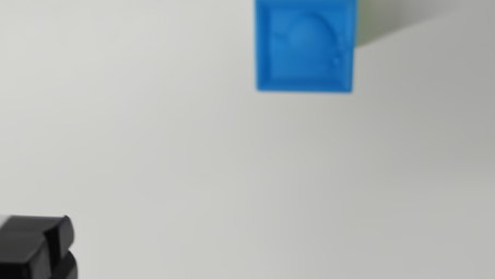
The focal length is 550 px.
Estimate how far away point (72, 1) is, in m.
0.39
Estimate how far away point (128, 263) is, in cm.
45.2
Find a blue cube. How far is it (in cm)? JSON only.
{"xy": [305, 21], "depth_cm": 29.2}
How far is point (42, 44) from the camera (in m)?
0.40
